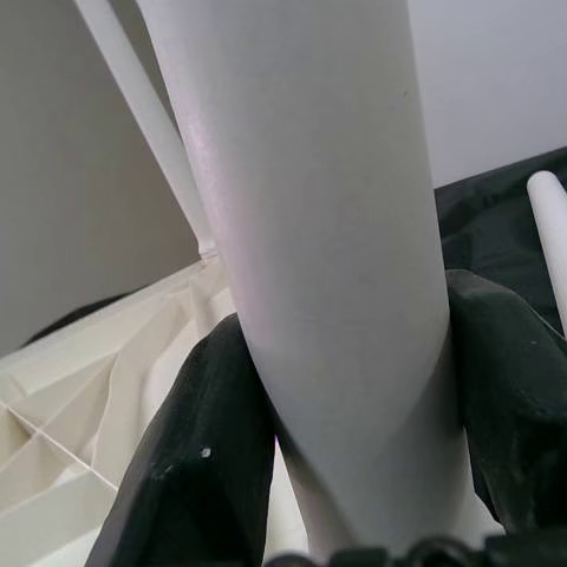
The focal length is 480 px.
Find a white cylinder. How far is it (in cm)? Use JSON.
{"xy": [294, 99], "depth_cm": 6.0}
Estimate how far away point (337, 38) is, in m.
0.059
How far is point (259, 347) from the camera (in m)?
0.073
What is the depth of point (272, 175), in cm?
6.3
